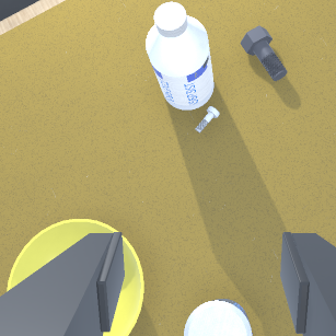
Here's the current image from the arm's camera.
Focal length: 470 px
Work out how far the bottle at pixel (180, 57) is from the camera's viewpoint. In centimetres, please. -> 44.5 cm.
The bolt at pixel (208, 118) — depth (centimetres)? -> 53.7 cm.
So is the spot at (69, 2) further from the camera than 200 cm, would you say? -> No.
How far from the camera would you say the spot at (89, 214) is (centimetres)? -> 54.1 cm.
